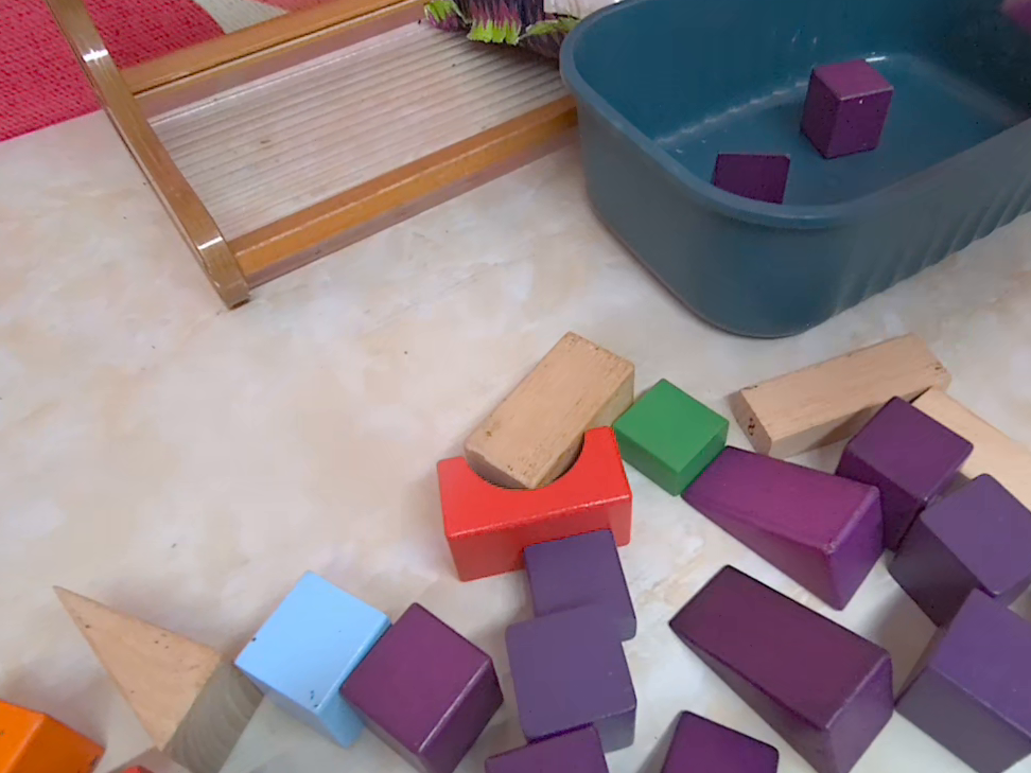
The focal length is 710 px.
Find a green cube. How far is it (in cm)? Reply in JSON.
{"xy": [670, 428], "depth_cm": 24.7}
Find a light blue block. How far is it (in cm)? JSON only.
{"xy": [324, 627], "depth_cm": 19.4}
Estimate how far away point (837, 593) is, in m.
0.22
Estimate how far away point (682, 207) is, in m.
0.26
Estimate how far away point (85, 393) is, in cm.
28.4
